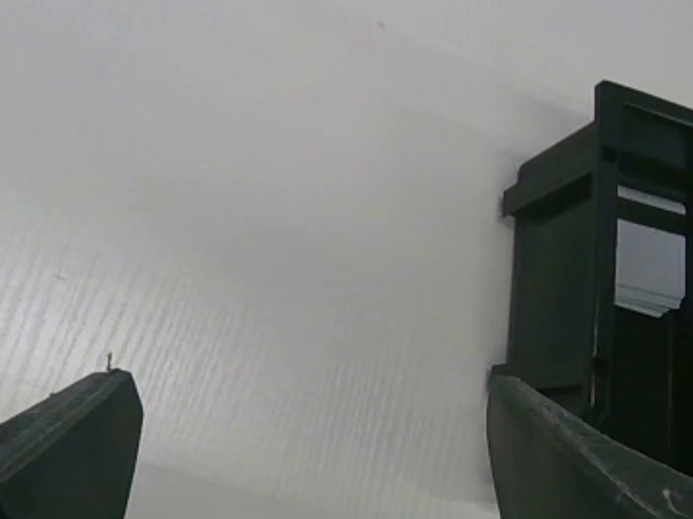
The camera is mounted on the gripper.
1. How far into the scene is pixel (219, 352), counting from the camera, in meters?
0.317 meters
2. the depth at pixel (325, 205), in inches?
13.8 inches
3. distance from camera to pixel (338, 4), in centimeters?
37.7 centimeters
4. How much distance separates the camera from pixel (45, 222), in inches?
12.0 inches
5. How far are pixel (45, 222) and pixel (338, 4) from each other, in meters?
0.177 meters
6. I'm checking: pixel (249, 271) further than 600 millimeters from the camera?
No
